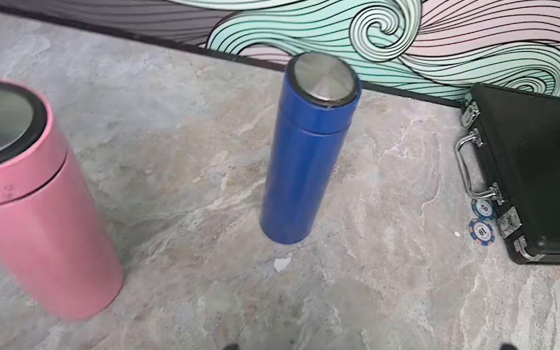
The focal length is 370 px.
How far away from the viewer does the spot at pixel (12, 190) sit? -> ~9.6in.
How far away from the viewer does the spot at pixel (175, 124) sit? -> ~21.3in.
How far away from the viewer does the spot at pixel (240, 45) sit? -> ~25.5in.
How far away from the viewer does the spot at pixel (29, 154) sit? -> ~9.3in.
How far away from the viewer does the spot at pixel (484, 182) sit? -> ~21.2in.
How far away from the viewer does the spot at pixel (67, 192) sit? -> ~11.0in.
